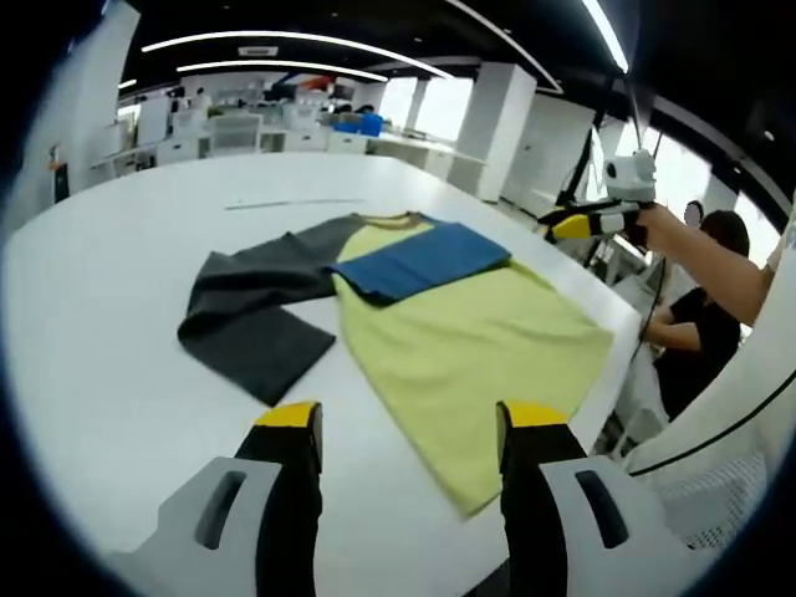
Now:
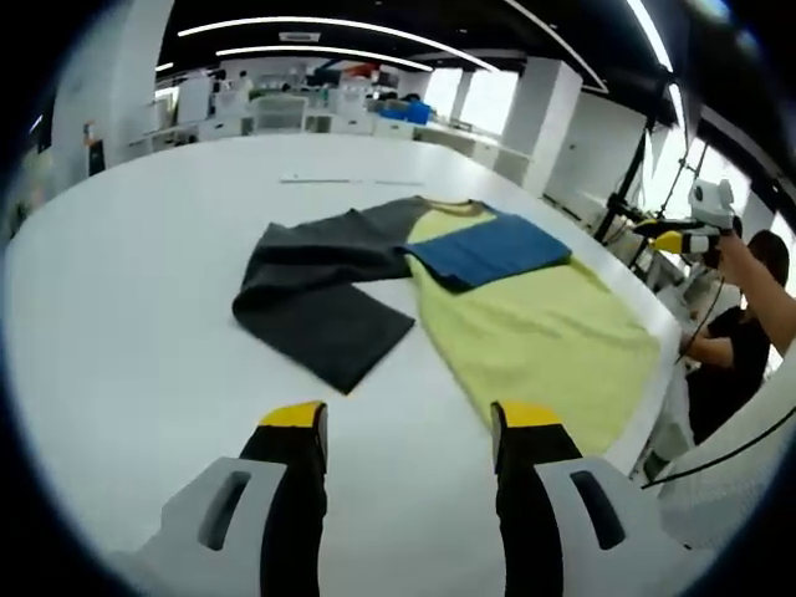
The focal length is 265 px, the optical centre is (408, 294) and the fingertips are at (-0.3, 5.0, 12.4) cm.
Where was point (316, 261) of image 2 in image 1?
[251, 286]
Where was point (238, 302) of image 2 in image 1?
[183, 329]
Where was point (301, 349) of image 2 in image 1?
[236, 370]
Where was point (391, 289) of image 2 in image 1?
[316, 308]
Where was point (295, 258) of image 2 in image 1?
[233, 284]
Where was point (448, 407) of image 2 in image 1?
[367, 417]
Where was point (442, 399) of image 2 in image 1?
[361, 410]
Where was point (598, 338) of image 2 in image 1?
[539, 339]
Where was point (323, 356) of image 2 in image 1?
[253, 375]
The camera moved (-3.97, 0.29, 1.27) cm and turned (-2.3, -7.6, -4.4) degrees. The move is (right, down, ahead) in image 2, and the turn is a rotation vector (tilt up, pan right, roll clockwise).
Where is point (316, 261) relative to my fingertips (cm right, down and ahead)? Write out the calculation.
Same point in image 1: (251, 286)
Lens distortion: too large to triangulate
Depth ≈ 23.8 cm
Right of the camera ≈ -8.7 cm
Down from the camera ≈ -3.1 cm
Offset = (right, down, depth) − fingertips = (-8.7, -3.1, 23.8) − (-0.3, 5.0, 12.4) = (-8.4, -8.1, 11.4) cm
Between the fingers? no
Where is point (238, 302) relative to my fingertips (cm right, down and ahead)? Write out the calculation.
Same point in image 1: (183, 329)
Lens distortion: too large to triangulate
Depth ≈ 18.2 cm
Right of the camera ≈ -13.8 cm
Down from the camera ≈ 0.6 cm
Offset = (right, down, depth) − fingertips = (-13.8, 0.6, 18.2) − (-0.3, 5.0, 12.4) = (-13.5, -4.4, 5.8) cm
Between the fingers? no
